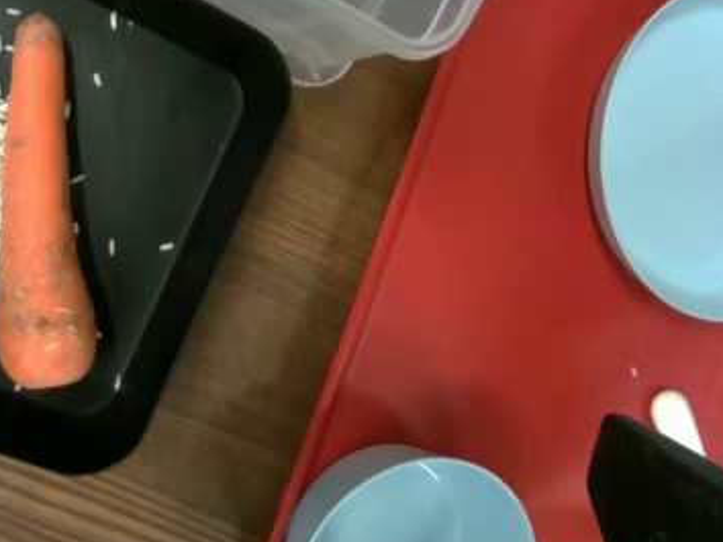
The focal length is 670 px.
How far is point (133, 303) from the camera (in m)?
0.292
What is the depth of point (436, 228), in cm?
33.1
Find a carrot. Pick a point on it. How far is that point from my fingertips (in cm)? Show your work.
Where the fingertips would meet: pixel (268, 449), depth ≈ 9.5 cm
Carrot: pixel (43, 326), depth ≈ 24.5 cm
Ahead = object depth - fingertip depth = 24.5 - 9.5 = 15.0 cm
Right of the fingertips ≈ -8.5 cm
Down from the fingertips ≈ 0.8 cm
Total distance = sqrt(ahead^2 + right^2 + down^2) = sqrt(15.0^2 + (-8.5)^2 + 0.8^2) = 17.3 cm
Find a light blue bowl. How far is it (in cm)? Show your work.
Position in the image: (407, 516)
Edges: (295, 513), (525, 513)
Size in the image = 525 - 295 = 230 px
Physical size ≈ 10.5 cm
Distance = focal length * physical size / size in the image = 670 * 10.5 / 230 = 30.6 cm
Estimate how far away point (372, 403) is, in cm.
32.6
